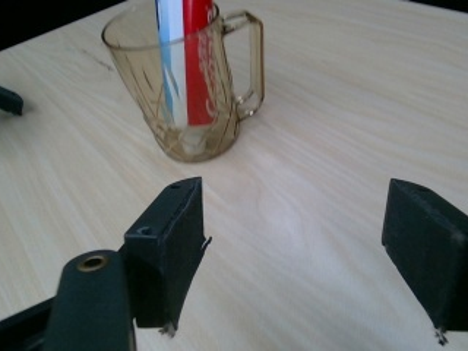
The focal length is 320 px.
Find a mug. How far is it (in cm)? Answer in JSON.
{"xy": [173, 72], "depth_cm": 20.7}
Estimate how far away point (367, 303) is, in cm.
17.4
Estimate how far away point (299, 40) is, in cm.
37.3
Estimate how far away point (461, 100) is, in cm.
27.1
